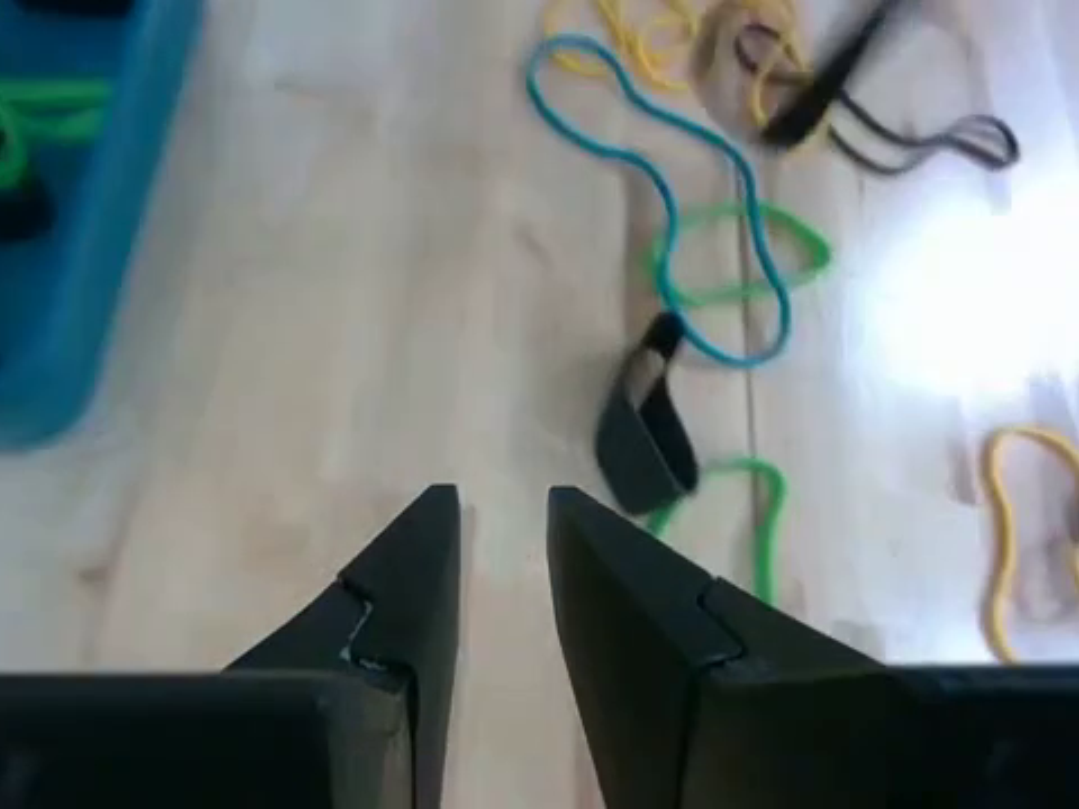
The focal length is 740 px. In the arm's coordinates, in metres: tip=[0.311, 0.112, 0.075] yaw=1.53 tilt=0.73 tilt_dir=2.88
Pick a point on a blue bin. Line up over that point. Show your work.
Blue bin: pixel (28, 293)
Going straight down, the gripper lands at: (425, 589)
Offset right in the image ≈ -0.107 m
Offset up in the image ≈ 0.072 m
Image right, in the arm's axes = (cos(yaw), sin(yaw)) = (cos(1.53), sin(1.53)) = (0.041, 0.999)
Image up, in the arm's axes = (-sin(yaw), cos(yaw)) = (-0.999, 0.041)
Move = offset right * image right + offset up * image up = -0.107 * (0.041, 0.999) + 0.072 * (-0.999, 0.041) = (-0.076, -0.104) m
New position = tip + move = (0.311, 0.112) + (-0.076, -0.104) = (0.235, 0.008) m
Distance to move = sqrt((-0.076)^2 + (-0.104)^2) = 0.129 m
Already lined up (within 0.02 m)? 0.129 >= 0.02, so no
